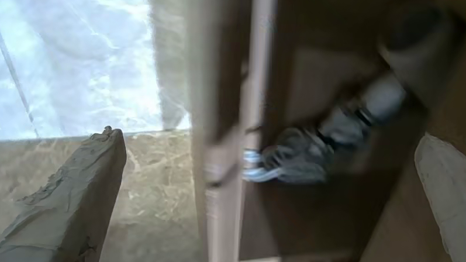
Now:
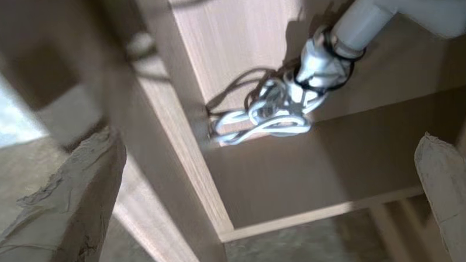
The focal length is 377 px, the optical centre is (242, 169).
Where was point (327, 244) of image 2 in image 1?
out of view
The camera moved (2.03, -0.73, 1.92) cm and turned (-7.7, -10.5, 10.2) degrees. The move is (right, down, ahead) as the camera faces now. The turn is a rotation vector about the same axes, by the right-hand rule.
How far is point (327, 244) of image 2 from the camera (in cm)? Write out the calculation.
In image 1: out of view, so can't triangulate
Depth by eye ≈ 53.3 cm
